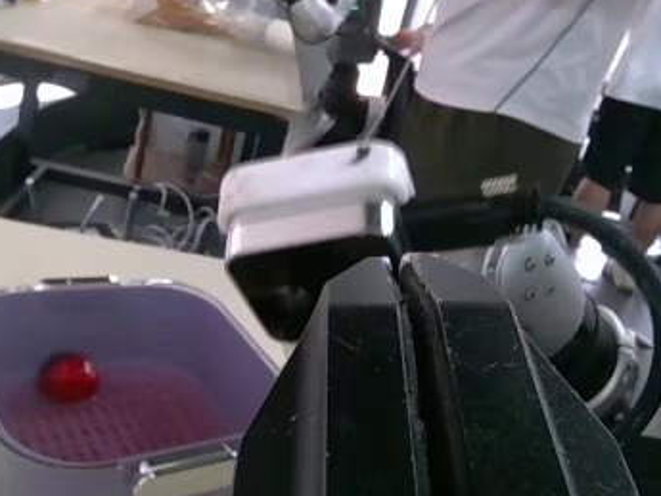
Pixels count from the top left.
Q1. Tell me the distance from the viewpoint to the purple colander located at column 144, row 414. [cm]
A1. 41.8 centimeters

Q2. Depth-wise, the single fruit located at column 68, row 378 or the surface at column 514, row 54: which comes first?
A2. the single fruit located at column 68, row 378

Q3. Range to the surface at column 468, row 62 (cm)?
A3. 104.5 centimeters

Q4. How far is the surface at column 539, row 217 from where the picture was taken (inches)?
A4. 6.7 inches

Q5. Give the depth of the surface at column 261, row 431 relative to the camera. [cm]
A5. 6.7 centimeters

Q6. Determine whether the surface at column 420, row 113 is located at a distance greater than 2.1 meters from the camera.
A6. no

